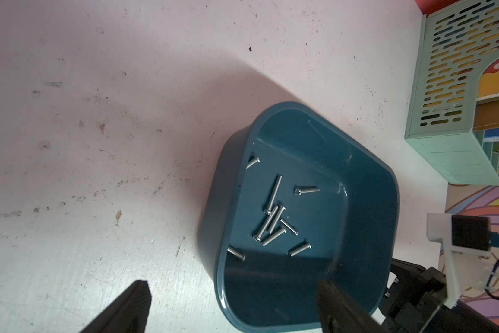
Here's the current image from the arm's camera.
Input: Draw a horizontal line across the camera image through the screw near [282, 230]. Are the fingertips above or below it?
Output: Below.
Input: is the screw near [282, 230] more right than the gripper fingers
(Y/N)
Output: Y.
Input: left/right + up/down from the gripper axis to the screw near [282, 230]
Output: Right: 0.059 meters and down: 0.068 meters.
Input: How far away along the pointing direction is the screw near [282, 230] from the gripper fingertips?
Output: 0.120 meters.
